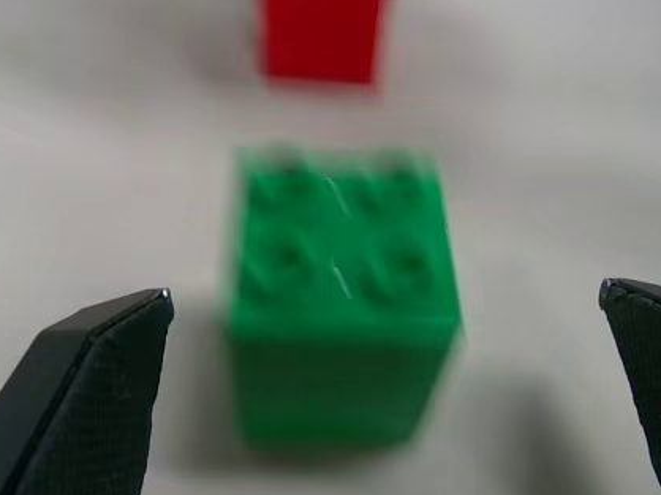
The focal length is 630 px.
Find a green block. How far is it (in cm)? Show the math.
Position in the image: (345, 304)
Opposite edges: (231, 299), (457, 299)
Apparent span = 457 - 231 = 226 px
Physical span ≈ 3.2 cm
Depth = focal length × physical span / apparent span = 630 × 3.2 / 226 = 8.9 cm
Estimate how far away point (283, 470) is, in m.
0.11
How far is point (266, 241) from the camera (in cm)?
9.3
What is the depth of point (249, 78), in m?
0.18
